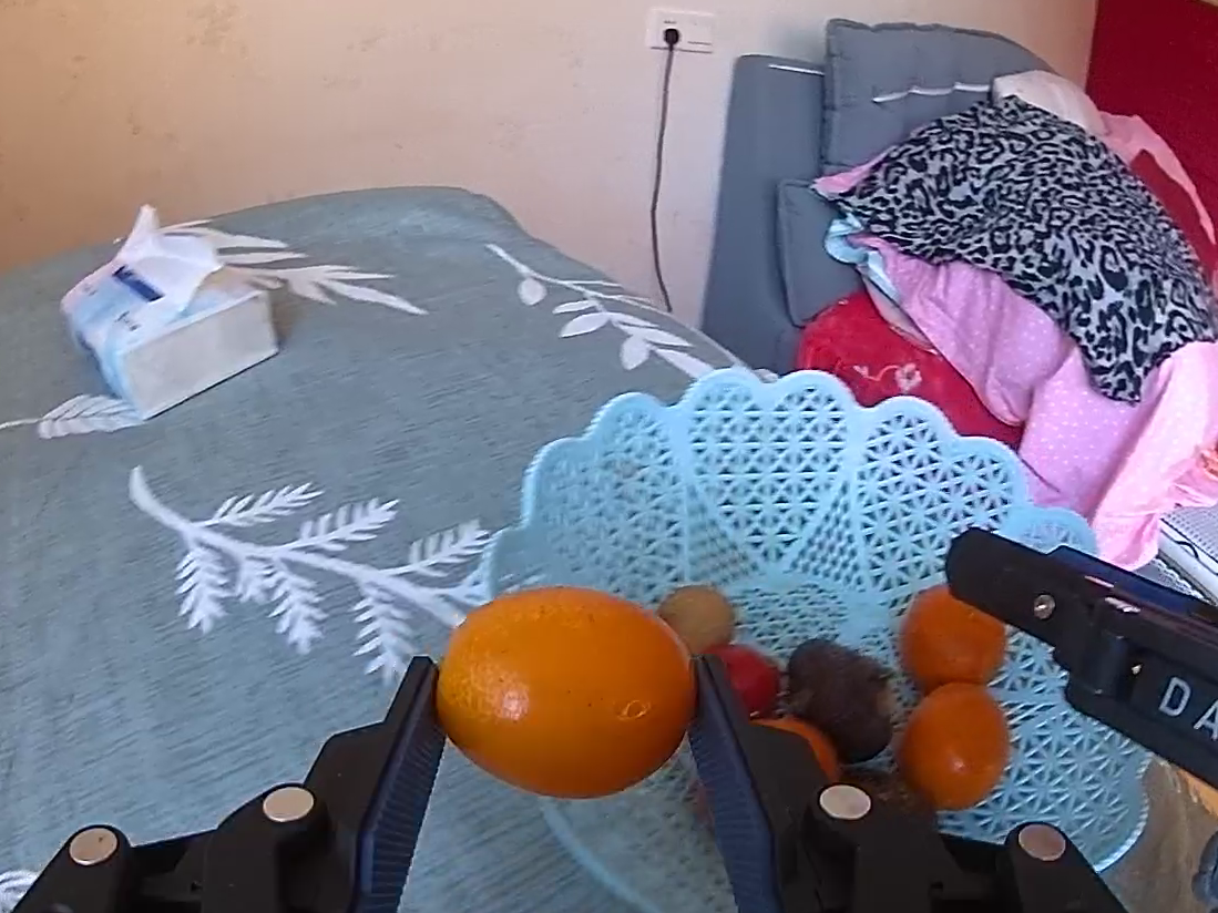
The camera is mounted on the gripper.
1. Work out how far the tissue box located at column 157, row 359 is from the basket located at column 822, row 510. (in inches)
Roughly 12.4 inches.
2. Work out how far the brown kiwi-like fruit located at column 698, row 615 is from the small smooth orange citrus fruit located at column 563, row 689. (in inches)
Roughly 4.4 inches.
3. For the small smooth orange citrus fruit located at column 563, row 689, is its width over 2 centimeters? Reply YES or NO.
YES
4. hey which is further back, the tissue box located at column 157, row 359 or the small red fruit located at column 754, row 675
The tissue box is the farther one.
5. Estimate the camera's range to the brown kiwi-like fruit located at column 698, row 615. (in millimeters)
Depth: 206 millimeters.
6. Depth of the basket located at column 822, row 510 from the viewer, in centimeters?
Approximately 25.4 centimeters.
